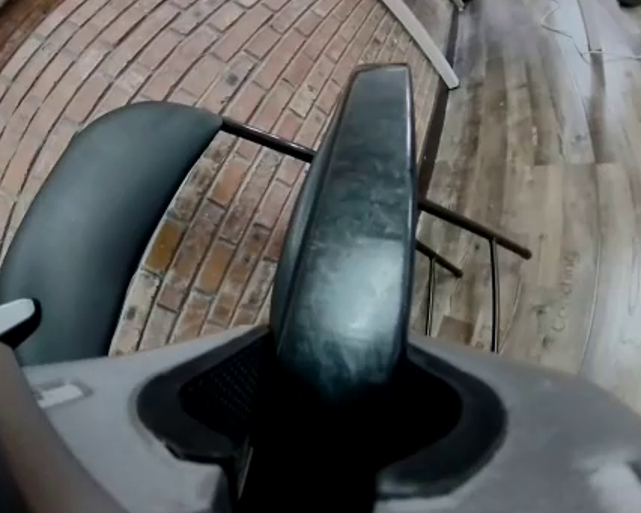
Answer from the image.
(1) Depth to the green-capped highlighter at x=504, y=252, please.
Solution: can't see any green-capped highlighter
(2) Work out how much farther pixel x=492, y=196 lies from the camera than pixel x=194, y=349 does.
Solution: 555mm
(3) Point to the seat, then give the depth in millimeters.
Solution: x=357, y=220, 101mm
